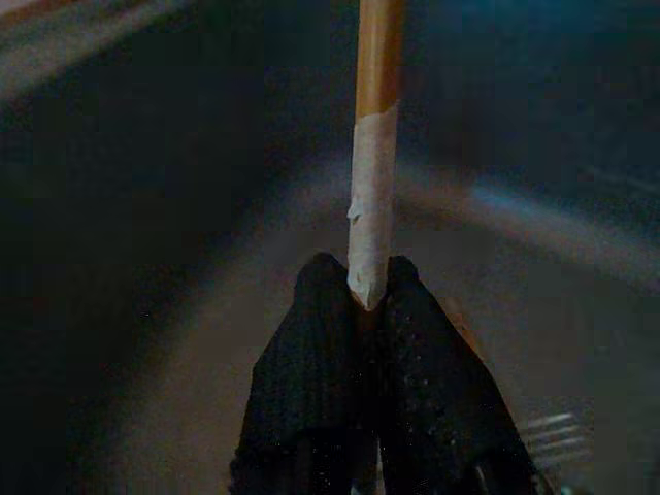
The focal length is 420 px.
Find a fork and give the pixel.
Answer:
(547, 430)

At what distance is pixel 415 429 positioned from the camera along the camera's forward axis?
0.199ft

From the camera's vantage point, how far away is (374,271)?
0.262ft

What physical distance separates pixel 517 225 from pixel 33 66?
0.305m

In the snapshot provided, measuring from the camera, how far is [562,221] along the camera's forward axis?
0.304 m

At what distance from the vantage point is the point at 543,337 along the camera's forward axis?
0.908 ft

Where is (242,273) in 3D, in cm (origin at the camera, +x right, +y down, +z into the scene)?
(-5.7, 2.1, 26.9)

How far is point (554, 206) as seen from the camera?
0.993ft

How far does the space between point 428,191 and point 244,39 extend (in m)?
0.175

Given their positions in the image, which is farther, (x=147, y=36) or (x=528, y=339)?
(x=528, y=339)

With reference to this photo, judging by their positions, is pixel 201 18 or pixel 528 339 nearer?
pixel 201 18

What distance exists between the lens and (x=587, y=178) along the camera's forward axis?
0.916 ft

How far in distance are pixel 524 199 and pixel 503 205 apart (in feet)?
0.050

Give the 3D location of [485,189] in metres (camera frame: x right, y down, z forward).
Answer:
(0.119, -0.041, 0.314)

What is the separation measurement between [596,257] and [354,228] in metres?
0.292

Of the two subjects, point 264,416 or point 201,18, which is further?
point 201,18

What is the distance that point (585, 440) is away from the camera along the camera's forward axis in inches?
9.50

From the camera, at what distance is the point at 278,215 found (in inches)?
11.47
